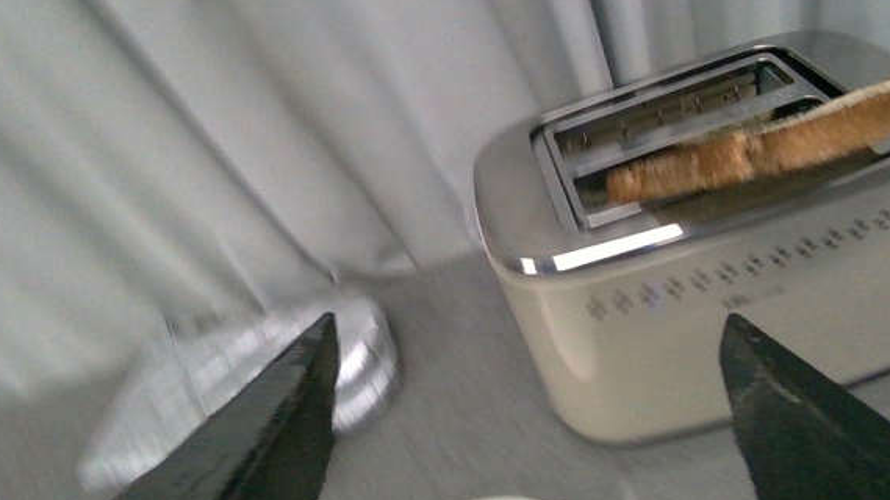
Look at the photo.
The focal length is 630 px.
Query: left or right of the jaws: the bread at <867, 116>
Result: Right.
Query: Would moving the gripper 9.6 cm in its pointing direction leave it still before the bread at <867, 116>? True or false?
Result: True.
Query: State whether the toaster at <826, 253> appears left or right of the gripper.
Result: Right.
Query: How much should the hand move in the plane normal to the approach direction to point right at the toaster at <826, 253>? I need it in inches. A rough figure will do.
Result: Right 7 in, down 5 in.
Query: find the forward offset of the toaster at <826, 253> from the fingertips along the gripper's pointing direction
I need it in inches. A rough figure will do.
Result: 7 in.
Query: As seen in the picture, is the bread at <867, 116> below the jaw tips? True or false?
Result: False.
